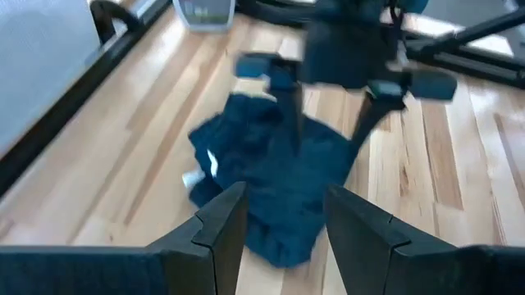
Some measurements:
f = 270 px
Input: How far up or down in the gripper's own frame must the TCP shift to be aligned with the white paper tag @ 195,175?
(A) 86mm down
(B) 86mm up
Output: A
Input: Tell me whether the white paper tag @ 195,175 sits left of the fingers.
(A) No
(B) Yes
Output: B
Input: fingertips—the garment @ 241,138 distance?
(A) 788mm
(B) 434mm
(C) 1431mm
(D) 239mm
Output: D
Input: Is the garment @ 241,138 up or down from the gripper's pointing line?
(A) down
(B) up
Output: A
